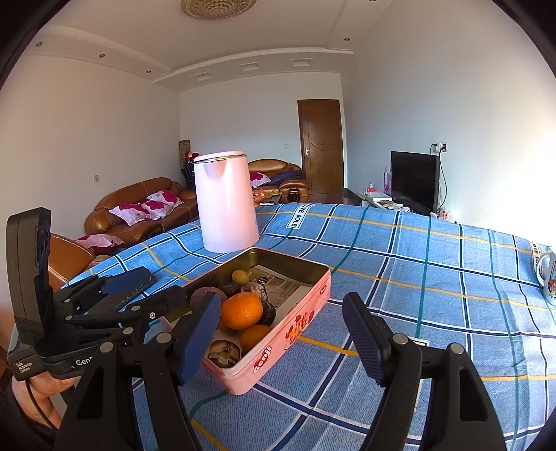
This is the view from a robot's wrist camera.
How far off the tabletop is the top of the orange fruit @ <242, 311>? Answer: It reaches 56mm.
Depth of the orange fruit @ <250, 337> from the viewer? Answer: Looks like 202mm.
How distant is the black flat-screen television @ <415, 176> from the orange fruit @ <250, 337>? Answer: I get 1858mm.
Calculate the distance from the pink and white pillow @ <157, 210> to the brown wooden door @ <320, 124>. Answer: Best guess: 3490mm.
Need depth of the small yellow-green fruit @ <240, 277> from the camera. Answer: 327mm or so.
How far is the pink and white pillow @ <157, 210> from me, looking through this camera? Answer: Looks like 2310mm.
